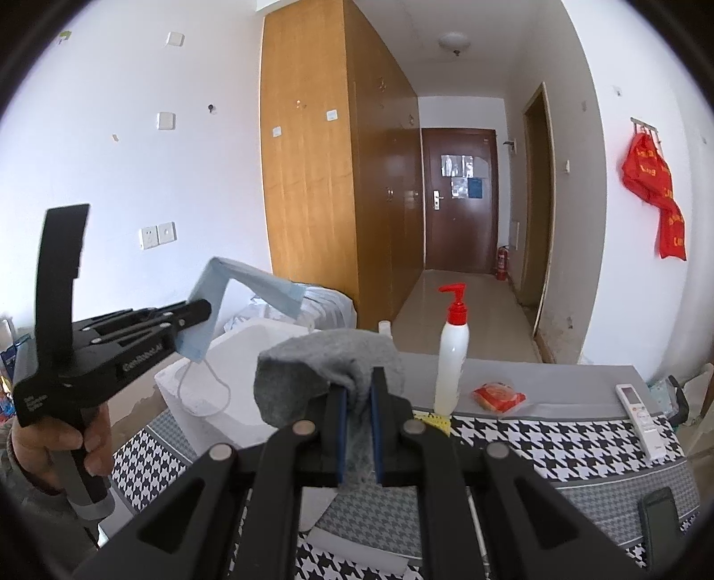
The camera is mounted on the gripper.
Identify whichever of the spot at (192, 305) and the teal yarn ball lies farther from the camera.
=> Teal yarn ball not visible
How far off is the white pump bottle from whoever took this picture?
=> 34.1 cm
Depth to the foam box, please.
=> 33.9 cm
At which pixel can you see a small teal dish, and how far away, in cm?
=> Not in the image
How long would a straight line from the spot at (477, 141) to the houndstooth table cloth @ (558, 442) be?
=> 381.3 cm
